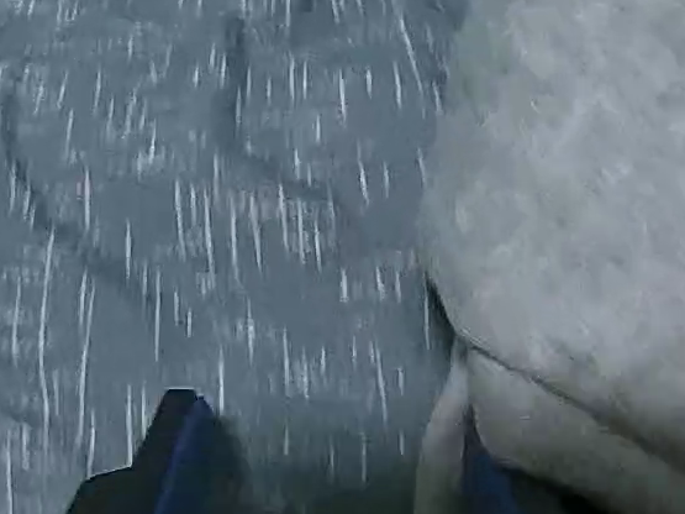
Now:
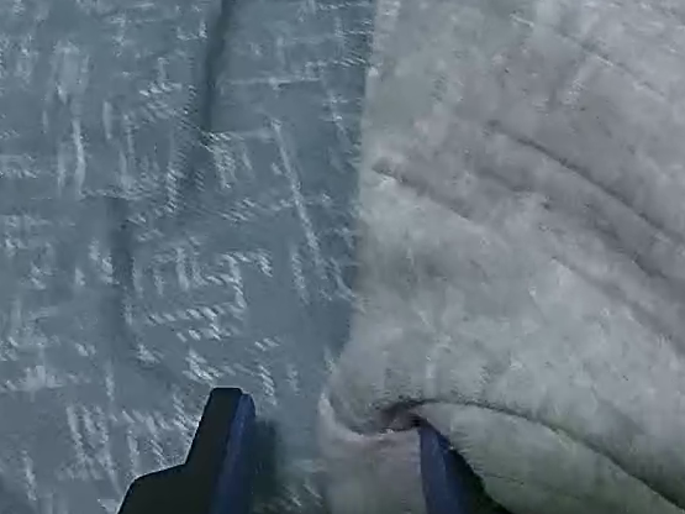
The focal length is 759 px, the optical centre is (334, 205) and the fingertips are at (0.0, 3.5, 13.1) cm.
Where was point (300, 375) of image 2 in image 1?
[393, 178]
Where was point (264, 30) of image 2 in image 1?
out of view
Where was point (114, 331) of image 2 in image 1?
[224, 126]
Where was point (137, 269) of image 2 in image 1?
[250, 76]
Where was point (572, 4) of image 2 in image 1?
out of view
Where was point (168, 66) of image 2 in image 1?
out of view
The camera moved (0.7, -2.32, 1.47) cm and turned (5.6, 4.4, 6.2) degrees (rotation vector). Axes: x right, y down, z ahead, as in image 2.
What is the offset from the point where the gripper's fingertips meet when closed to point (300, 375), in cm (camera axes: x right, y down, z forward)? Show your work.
Same point in image 1: (393, 178)
Lens distortion: small
Without the rotation = (393, 178) rotated by (-5.6, -4.4, -6.2) degrees = (335, 249)
Parallax in y = 249 - 375 = -126 px
Pixels from centre = 249 - 205 = 44 px
Depth = (focal length · move down - pixels from centre · move ahead) / parallax = (759 · (-2.32) - 44 · 1.47) / (-126) = (-1760.88 - 64.68) / (-126) = -1825.56 / (-126) = 14.5 cm
Right of the camera = (x - centre x) · depth / focal length = (300 - 334) · 14.5 / 759 = -0.6 cm
Down from the camera = (y - centre y) · depth / focal length = (375 - 205) · 14.5 / 759 = 3.2 cm
Offset = (right, down, depth) - fingertips = (-0.6, 3.2, 14.5) - (0.0, 3.5, 13.1) = (-0.6, -0.3, 1.4) cm
Would the fingertips close on that exact spot? maybe
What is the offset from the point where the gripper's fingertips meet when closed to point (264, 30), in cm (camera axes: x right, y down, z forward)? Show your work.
Same point in image 1: out of view, so can't triangulate
Estimated depth ≈ 19.3 cm
Right of the camera ≈ -1.8 cm
Down from the camera ≈ -4.6 cm
Offset = (right, down, depth) - fingertips = (-1.8, -4.6, 19.3) - (0.0, 3.5, 13.1) = (-1.8, -8.1, 6.2) cm
Would the fingertips close on that exact spot? no
